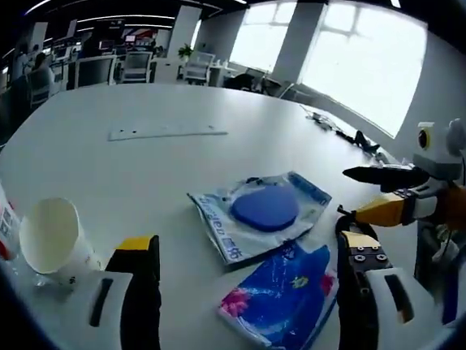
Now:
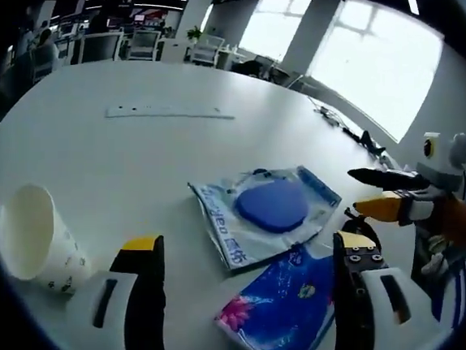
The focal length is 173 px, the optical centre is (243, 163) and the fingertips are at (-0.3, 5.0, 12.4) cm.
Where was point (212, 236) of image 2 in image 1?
[210, 237]
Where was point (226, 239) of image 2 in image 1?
[223, 239]
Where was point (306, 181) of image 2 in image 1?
[296, 184]
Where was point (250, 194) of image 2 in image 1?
[244, 200]
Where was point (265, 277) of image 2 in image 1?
[260, 270]
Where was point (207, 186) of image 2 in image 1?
[204, 195]
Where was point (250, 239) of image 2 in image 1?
[245, 238]
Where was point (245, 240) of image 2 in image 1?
[241, 239]
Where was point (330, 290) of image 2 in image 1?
[326, 283]
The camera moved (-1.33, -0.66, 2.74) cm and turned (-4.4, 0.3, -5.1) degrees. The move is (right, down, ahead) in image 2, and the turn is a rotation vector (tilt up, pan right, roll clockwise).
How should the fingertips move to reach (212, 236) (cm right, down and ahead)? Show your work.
In image 1: (210, 237)
Lens distortion: small
Corrected for the turn = (210, 237) rotated by (4.4, -0.3, 5.1) degrees = (204, 219)
Shift in y = 219 - 236 = -17 px
Pixels from centre = 219 - 163 = 56 px
Depth = (focal length * move down - pixels from centre * move ahead) / shift = (173 * (-0.66) - 56 * 2.74) / (-17) = (-114.18 - 153.44) / (-17) = -267.62 / (-17) = 15.7 cm
Right of the camera ≈ -3.1 cm
Down from the camera ≈ 7.2 cm
From the fingertips = (right, down, depth) - fingertips = (-3.1, 7.2, 15.7) - (-0.3, 5.0, 12.4) = (-2.8, 2.2, 3.3) cm
Would the fingertips close on that exact spot? no
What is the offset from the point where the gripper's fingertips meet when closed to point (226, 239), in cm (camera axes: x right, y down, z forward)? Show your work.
In image 1: (223, 239)
Lens distortion: small
Corrected for the turn = (223, 239) rotated by (4.4, -0.3, 5.1) degrees = (217, 222)
Shift in y = 222 - 239 = -17 px
Pixels from centre = 222 - 163 = 59 px
Depth = (focal length * move down - pixels from centre * move ahead) / shift = (173 * (-0.66) - 59 * 2.74) / (-17) = (-114.18 - 161.66) / (-17) = -275.84 / (-17) = 16.2 cm
Right of the camera ≈ -1.7 cm
Down from the camera ≈ 7.7 cm
From the fingertips = (right, down, depth) - fingertips = (-1.7, 7.7, 16.2) - (-0.3, 5.0, 12.4) = (-1.4, 2.7, 3.8) cm
Would the fingertips close on that exact spot? no
